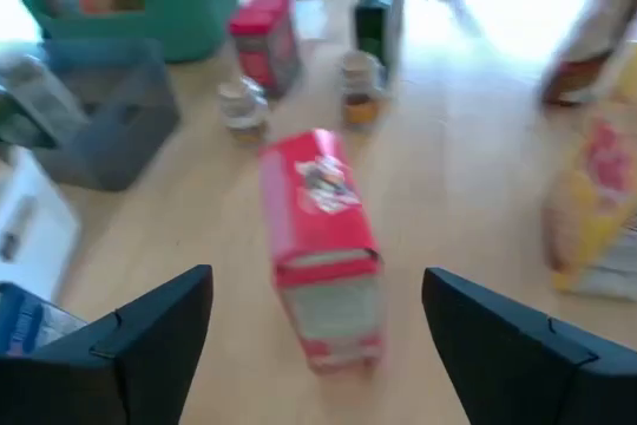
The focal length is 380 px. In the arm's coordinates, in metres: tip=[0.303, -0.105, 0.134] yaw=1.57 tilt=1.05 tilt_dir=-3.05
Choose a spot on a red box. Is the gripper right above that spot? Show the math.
Red box: at (322, 246)
Spot straight below the gripper: (338, 408)
Gap right in the image ≈ 0.002 m
Gap up in the image ≈ 0.024 m
Image right, in the arm's axes = (cos(yaw), sin(yaw)) = (cos(1.57), sin(1.57)) = (0.001, 1.000)
Image up, in the arm's axes = (-sin(yaw), cos(yaw)) = (-1.000, 0.001)
Move = gap right · image right + gap up · image up = 0.002 · (0.001, 1.000) + 0.024 · (-1.000, 0.001) = (-0.024, 0.002) m
New position = tip + move = (0.303, -0.105) + (-0.024, 0.002) = (0.279, -0.103) m
Distance to move = √((-0.024)² + 0.002²) = 0.024 m
Lined up (within 0.02 m)? 0.024 ≥ 0.02, so no
